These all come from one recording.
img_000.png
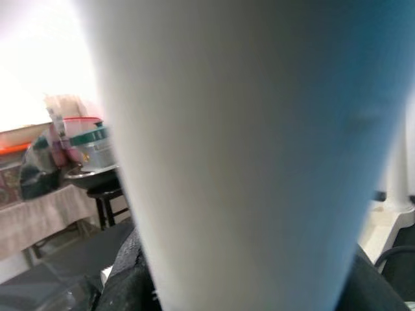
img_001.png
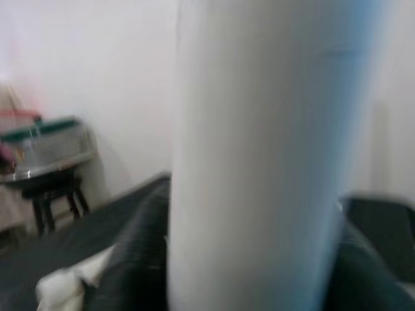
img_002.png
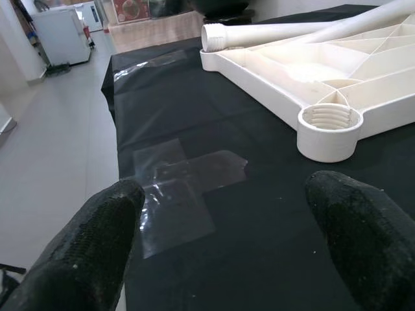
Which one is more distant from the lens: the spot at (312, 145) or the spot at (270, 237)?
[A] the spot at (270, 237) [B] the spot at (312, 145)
B
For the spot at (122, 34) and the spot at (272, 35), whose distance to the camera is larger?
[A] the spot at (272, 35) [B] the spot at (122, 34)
B
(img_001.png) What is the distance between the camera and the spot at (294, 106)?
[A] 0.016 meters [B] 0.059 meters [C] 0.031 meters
B
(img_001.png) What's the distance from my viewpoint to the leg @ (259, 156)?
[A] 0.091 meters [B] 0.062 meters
B
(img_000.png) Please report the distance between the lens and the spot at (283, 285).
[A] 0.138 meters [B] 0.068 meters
B
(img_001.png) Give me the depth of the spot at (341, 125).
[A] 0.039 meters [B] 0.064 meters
B
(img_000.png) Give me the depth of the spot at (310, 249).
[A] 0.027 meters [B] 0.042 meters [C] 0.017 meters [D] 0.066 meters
D
